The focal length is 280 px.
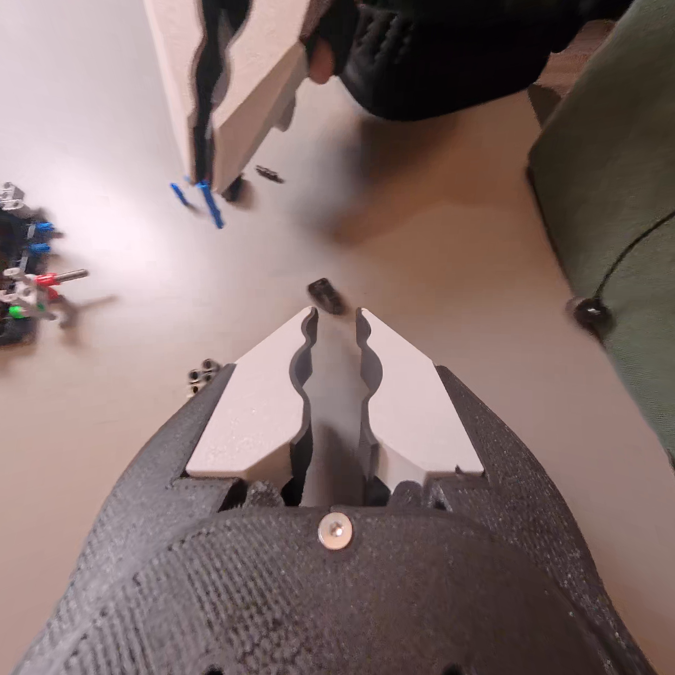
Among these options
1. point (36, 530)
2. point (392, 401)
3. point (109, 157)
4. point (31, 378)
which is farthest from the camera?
point (109, 157)

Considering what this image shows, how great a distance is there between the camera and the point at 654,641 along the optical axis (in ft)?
0.429

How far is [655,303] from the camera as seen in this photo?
0.148 meters

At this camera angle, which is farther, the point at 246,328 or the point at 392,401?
the point at 246,328

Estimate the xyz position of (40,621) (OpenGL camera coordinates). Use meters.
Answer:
(-0.131, -0.125, -0.125)

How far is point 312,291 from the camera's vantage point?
0.176 m

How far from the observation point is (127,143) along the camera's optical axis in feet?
0.692

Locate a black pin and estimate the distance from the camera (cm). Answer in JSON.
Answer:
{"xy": [269, 173], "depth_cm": 20.3}

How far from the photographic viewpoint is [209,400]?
0.081 metres

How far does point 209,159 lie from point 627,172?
0.700ft

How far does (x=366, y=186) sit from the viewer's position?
0.208 m

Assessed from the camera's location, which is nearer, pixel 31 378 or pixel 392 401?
pixel 392 401

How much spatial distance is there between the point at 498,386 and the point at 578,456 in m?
0.054

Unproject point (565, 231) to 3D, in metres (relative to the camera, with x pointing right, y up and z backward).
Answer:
(0.150, 0.070, -0.186)

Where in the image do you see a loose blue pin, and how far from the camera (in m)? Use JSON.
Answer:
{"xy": [179, 193], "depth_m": 0.186}

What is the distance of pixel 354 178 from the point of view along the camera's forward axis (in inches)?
8.28

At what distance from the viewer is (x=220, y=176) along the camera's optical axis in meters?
0.123

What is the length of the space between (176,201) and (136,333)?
0.097m

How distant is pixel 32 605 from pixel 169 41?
0.795 ft
